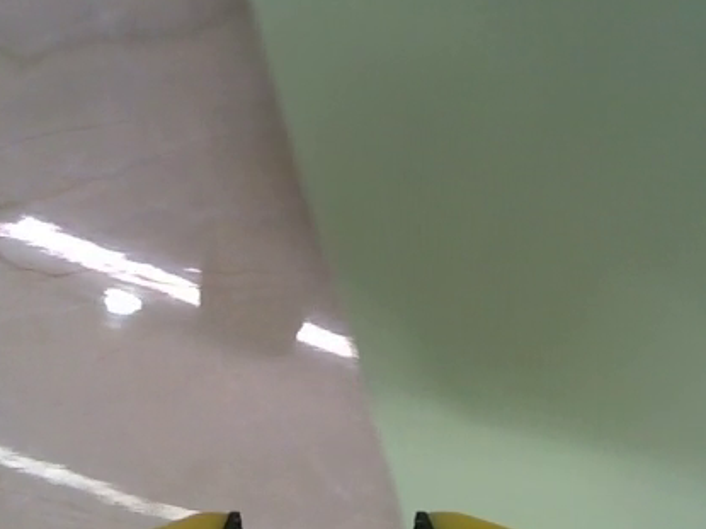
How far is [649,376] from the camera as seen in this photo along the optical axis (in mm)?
117

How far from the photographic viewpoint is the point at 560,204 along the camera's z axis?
106 mm

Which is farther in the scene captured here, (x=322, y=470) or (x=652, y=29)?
(x=322, y=470)

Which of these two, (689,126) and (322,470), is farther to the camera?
(322,470)

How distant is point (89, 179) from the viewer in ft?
0.342

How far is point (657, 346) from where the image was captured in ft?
0.377

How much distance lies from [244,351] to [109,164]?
0.126ft

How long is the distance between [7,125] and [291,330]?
56 millimetres

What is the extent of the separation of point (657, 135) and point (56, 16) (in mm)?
89

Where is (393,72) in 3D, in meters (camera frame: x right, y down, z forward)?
(0.006, -0.028, 0.098)

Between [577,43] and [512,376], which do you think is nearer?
[577,43]

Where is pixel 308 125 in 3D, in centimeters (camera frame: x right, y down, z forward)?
(-0.7, -2.1, 10.1)

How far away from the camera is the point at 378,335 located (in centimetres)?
11.5

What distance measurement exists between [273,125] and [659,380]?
0.079 meters

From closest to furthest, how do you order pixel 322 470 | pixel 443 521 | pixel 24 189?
1. pixel 443 521
2. pixel 24 189
3. pixel 322 470

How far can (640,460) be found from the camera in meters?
0.124

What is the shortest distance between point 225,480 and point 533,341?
0.209 feet

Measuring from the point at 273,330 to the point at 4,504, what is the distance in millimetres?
71

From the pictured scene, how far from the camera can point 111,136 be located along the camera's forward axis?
0.102 meters

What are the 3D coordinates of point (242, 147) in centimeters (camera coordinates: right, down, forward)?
(-1.7, -1.8, 10.2)

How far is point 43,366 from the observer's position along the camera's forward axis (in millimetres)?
118

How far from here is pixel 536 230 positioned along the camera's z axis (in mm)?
107

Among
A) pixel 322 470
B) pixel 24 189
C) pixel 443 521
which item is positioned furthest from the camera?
pixel 322 470
